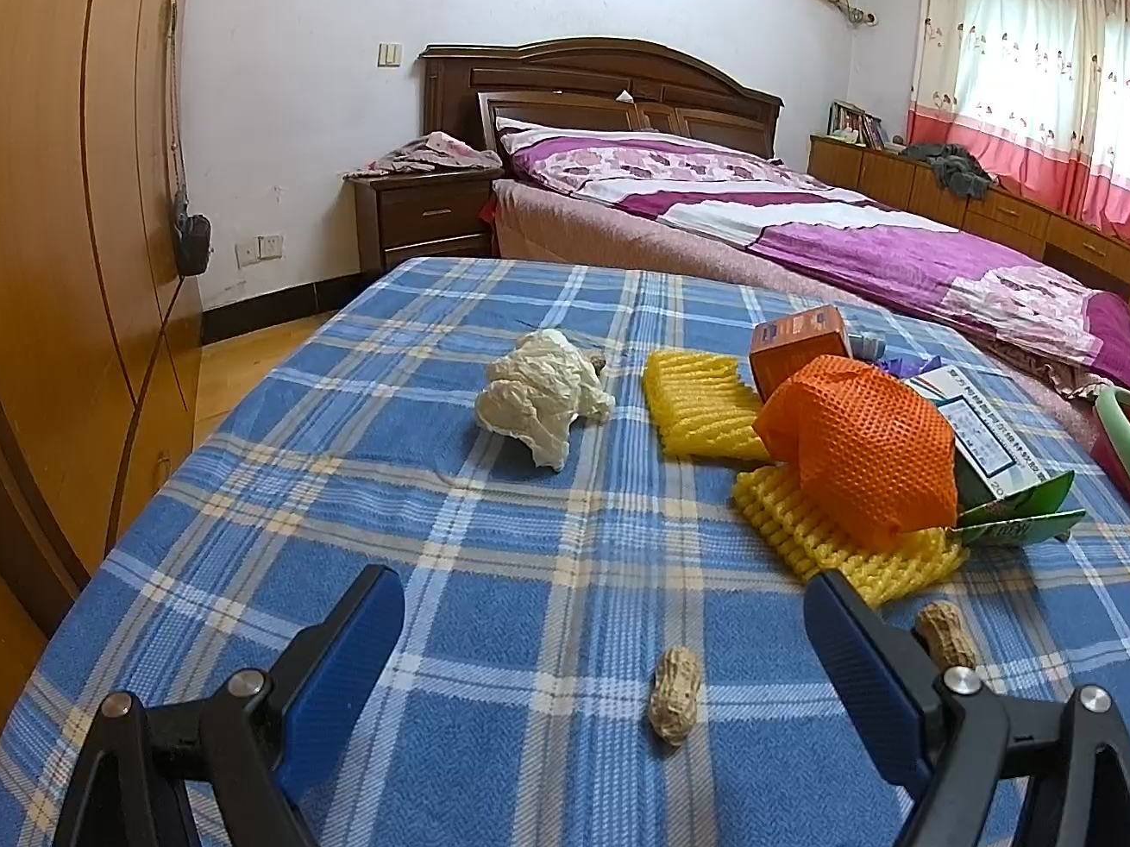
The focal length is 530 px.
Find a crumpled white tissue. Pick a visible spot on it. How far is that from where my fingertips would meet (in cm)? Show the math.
Where the fingertips would meet: at (607, 562), depth ≈ 13.1 cm
Crumpled white tissue: at (541, 398), depth ≈ 21.3 cm
Forward = object depth - fingertip depth = 21.3 - 13.1 = 8.2 cm
Right of the fingertips ≈ -2.7 cm
Down from the fingertips ≈ -4.5 cm
Straight-line distance = √(forward² + right² + down²) = √(8.2² + (-2.7)² + (-4.5)²) = 9.7 cm
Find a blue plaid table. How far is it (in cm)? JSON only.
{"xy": [459, 545], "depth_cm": 17.9}
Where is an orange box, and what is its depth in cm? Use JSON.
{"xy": [795, 347], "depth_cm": 24.2}
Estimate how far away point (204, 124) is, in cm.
115.9
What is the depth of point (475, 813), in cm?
10.1
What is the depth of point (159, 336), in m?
0.773
